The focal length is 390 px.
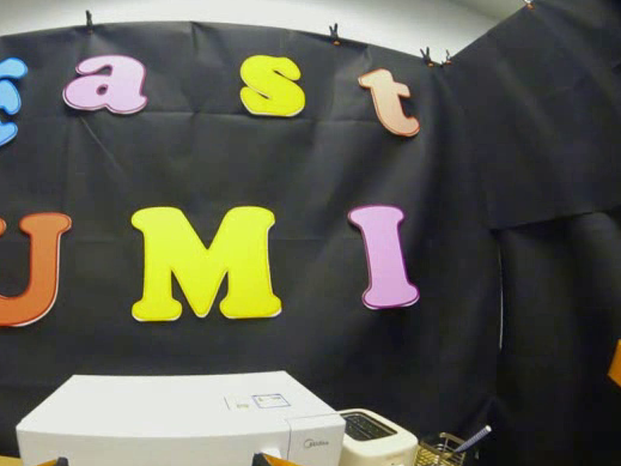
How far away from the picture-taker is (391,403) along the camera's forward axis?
883 mm

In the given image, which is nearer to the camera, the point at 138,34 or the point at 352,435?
the point at 352,435

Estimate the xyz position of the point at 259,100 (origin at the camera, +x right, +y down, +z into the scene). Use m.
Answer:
(-0.112, -0.415, 0.998)

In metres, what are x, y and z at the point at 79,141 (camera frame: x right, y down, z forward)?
(-0.519, -0.269, 0.767)

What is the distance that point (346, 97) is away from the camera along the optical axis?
1.070m

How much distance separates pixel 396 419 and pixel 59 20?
1.636m

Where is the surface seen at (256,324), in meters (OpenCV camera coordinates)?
(-0.115, 0.227, 0.820)

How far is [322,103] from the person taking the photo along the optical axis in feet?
3.453

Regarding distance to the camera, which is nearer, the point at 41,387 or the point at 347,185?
the point at 41,387

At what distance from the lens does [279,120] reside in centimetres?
99.2

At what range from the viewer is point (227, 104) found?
958 millimetres

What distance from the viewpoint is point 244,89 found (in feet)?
3.249

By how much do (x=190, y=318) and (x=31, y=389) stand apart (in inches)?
15.71

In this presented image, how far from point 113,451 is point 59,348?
17.66 inches

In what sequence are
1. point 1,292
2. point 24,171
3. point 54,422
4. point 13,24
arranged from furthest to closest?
point 13,24 > point 24,171 > point 1,292 > point 54,422

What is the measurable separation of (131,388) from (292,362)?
41.0cm

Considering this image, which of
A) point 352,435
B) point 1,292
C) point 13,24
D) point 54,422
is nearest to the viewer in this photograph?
point 54,422

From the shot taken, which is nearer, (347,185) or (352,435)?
(352,435)

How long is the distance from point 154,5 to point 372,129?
2.690 feet

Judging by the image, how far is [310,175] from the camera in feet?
3.195

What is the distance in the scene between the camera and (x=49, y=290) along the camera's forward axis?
0.649 meters

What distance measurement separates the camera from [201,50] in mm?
975

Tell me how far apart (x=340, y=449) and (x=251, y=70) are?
1044 mm
